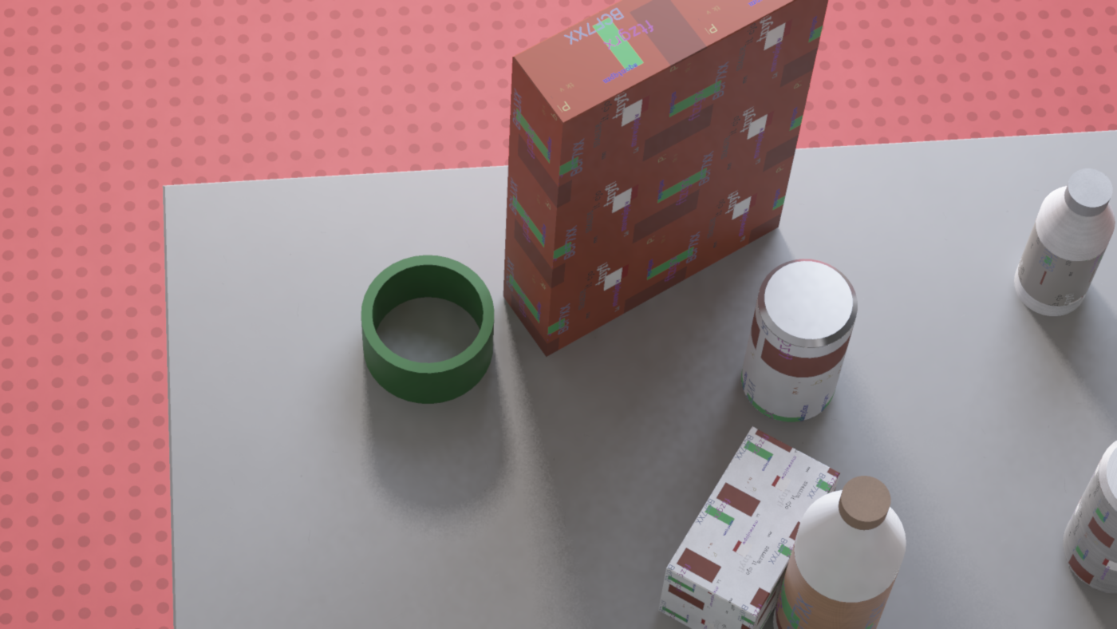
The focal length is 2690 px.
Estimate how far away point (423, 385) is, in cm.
183.4
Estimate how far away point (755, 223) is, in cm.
190.3
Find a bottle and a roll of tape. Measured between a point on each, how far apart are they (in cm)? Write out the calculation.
Bottle: at (1066, 244), depth ≈ 182.5 cm
Roll of tape: at (428, 284), depth ≈ 188.1 cm
Gap across the image ≈ 43.6 cm
Depth gap = 188.1 − 182.5 = 5.6 cm
Straight-line distance = √(gap across the image² + depth gap²) = √(43.6² + 5.6²) = 44.0 cm
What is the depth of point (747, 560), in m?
1.733
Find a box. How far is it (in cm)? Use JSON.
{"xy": [648, 152], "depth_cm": 170.6}
